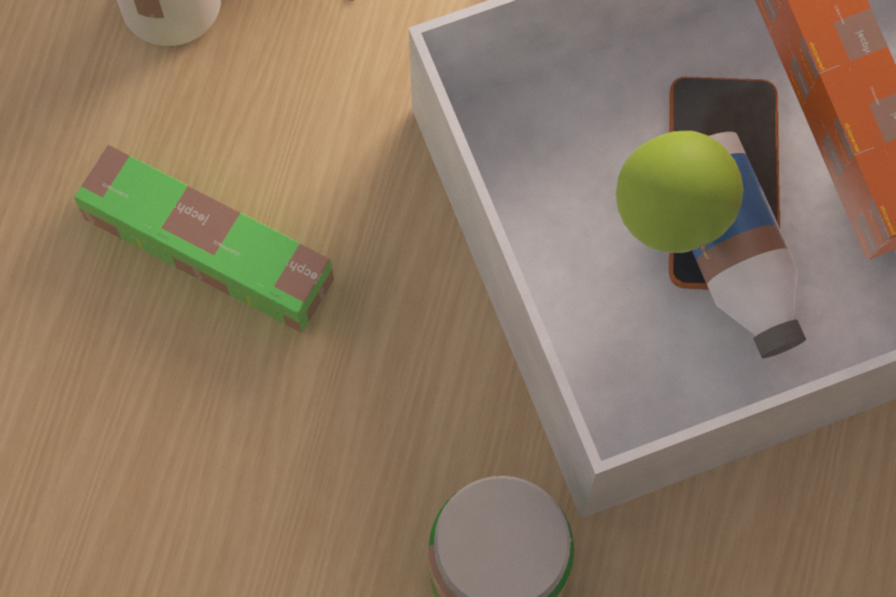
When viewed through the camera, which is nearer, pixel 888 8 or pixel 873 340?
pixel 873 340

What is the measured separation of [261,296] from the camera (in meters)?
1.172

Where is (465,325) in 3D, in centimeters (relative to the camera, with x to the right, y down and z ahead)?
(1.1, 1.7, 120.7)

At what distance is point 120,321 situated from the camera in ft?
3.961

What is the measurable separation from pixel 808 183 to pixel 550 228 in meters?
0.175

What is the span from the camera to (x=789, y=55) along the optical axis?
3.748 ft

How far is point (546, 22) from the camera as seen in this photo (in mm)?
1195

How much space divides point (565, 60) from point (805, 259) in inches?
8.26

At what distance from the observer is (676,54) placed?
1266 millimetres

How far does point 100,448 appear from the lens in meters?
1.180

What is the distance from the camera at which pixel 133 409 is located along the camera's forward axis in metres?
1.188

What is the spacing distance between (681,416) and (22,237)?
0.445 m

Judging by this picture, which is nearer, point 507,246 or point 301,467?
point 507,246

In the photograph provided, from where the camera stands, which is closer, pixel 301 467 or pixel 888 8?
pixel 301 467

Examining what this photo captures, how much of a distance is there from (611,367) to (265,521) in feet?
0.789

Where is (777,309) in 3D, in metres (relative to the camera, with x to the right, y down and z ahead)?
(0.204, 0.007, 1.154)

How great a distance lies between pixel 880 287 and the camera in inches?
47.71

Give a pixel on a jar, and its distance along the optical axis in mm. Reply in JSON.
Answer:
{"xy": [500, 542], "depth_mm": 1064}
